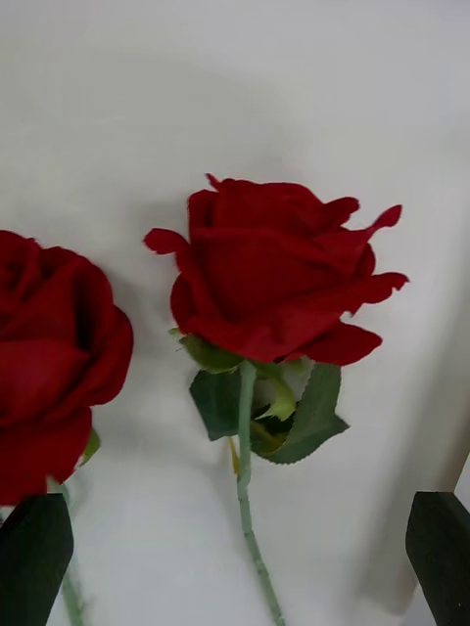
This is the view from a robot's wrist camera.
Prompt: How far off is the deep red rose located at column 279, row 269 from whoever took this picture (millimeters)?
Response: 149 millimeters

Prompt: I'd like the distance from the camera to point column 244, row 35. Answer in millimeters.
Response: 150 millimeters

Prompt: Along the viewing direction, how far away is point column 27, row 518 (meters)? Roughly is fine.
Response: 0.09 meters

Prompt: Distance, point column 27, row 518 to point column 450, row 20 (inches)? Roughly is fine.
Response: 9 inches

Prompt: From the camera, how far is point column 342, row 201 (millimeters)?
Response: 167 millimeters

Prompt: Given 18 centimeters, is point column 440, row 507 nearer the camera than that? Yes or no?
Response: Yes

